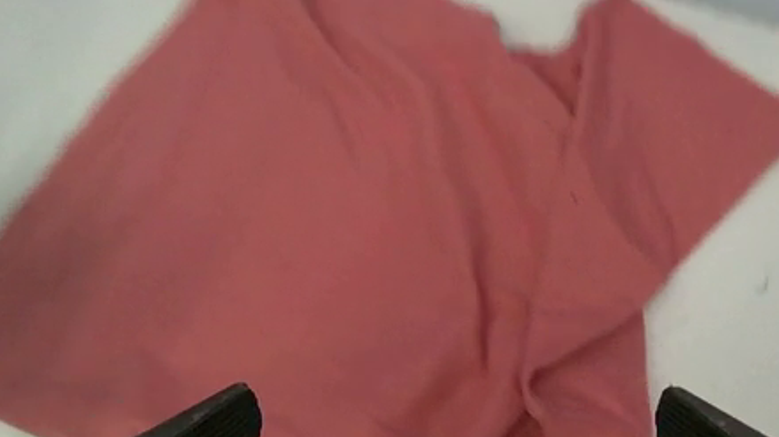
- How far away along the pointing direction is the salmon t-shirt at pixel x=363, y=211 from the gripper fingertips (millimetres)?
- Approximately 308 mm
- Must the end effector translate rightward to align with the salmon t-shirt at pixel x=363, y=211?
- No
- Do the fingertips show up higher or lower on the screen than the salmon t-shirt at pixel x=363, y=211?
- Lower
